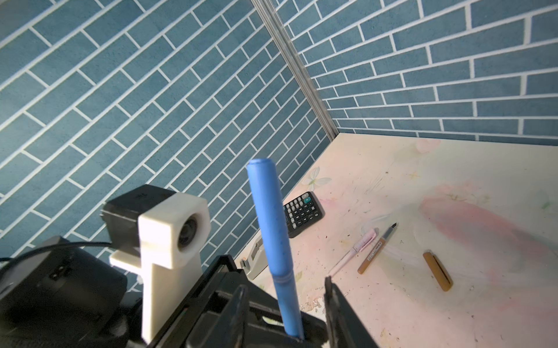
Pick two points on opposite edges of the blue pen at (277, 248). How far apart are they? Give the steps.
Physical size ≈ 1.2 cm
Endpoints: (265, 252), (289, 246)
Size in pixels = √((289 - 265)² + (252 - 246)²) = 25 px
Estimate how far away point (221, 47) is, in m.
0.544
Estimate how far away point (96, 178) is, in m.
0.473
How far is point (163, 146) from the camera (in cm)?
52.7
